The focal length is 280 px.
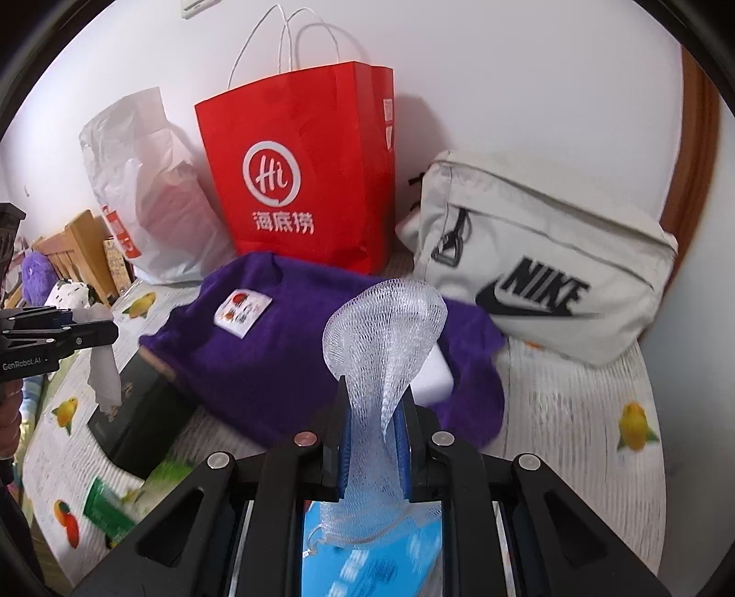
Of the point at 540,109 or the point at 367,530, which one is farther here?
the point at 540,109

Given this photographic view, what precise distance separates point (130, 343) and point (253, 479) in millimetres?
421

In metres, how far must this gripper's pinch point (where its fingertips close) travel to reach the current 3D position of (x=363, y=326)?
0.030

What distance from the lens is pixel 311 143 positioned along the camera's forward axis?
0.248 meters

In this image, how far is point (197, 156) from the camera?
390 mm

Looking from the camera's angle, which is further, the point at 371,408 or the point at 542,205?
the point at 542,205

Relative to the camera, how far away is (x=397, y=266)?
0.406m

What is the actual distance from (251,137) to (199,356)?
10.40 inches

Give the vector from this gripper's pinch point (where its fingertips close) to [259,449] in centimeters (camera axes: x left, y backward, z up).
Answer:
(10.5, -9.3, -8.9)

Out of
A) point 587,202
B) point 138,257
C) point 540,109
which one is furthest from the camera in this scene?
point 138,257

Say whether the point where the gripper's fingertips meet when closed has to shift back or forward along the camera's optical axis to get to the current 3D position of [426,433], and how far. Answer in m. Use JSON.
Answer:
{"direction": "back", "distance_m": 0.047}

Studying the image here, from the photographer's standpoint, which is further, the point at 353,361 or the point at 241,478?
the point at 353,361

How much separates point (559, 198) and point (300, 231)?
0.295 meters

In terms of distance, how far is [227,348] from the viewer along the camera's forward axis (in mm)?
302

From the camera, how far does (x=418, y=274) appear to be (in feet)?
1.084

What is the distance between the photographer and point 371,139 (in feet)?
0.846

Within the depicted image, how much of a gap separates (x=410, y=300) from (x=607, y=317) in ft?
0.816

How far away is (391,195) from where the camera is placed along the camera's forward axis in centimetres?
35.4

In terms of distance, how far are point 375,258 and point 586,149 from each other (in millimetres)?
355

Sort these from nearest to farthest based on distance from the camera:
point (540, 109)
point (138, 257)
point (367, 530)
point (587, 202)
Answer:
1. point (367, 530)
2. point (587, 202)
3. point (540, 109)
4. point (138, 257)

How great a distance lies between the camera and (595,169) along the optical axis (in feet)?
0.919

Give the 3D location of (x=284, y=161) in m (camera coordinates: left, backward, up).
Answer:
(0.098, -0.268, 0.166)

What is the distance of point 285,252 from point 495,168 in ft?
0.920

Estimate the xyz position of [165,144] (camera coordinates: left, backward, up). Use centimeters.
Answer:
(29.2, -26.3, 23.6)

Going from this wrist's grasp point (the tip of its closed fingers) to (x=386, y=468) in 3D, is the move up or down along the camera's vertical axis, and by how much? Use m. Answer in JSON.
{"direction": "down", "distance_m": 0.024}

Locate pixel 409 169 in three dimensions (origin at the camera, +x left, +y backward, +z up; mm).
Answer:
(-51, -367, 204)

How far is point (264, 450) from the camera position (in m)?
0.222
